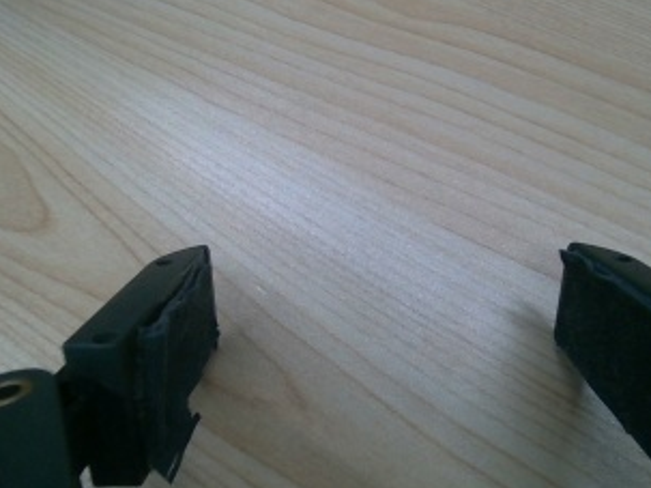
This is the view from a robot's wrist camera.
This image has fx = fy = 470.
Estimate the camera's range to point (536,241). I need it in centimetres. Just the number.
11.7
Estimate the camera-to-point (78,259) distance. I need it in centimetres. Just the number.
12.0
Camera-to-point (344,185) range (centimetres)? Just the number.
12.7
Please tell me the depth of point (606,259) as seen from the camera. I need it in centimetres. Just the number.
7.8
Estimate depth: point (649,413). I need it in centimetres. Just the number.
6.5
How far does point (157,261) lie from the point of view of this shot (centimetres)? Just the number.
8.4
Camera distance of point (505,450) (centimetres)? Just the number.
9.6
